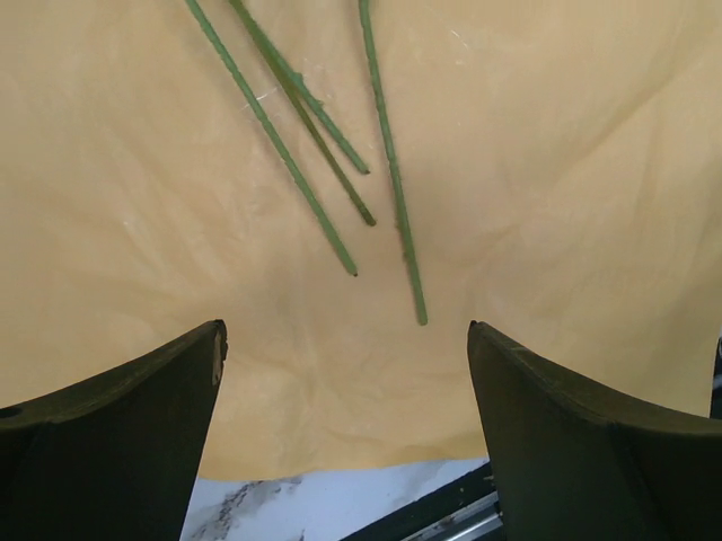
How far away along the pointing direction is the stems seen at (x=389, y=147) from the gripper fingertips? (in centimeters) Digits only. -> 13.3
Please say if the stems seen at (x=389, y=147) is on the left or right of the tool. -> right
